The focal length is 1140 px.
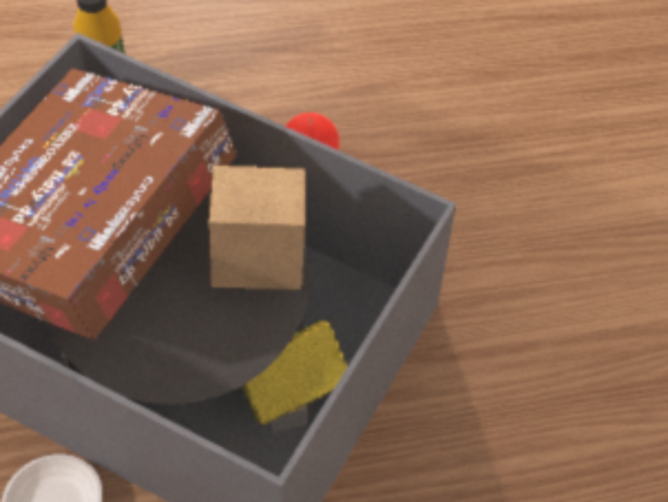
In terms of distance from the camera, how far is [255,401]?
1.017 metres

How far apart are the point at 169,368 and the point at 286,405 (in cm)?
10.7

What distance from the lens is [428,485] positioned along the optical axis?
40.75 inches

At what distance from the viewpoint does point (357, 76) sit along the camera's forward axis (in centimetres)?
131.4

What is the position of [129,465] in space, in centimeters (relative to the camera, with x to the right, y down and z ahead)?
(-17.4, 18.3, 99.9)

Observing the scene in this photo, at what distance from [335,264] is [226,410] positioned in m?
0.191

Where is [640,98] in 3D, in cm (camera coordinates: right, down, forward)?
(35.6, -17.8, 130.7)

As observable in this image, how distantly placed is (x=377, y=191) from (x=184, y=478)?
11.91 inches

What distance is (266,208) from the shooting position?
3.146 ft

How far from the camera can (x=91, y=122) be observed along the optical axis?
103.4cm

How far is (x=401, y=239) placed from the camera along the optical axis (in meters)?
1.080

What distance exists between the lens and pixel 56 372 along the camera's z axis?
0.910 meters

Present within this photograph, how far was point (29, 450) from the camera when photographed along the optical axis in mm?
1050

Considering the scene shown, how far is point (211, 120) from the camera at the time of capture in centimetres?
100.8

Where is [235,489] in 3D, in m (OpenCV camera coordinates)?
(-0.077, 0.187, 0.910)

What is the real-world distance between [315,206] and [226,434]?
23.1 cm
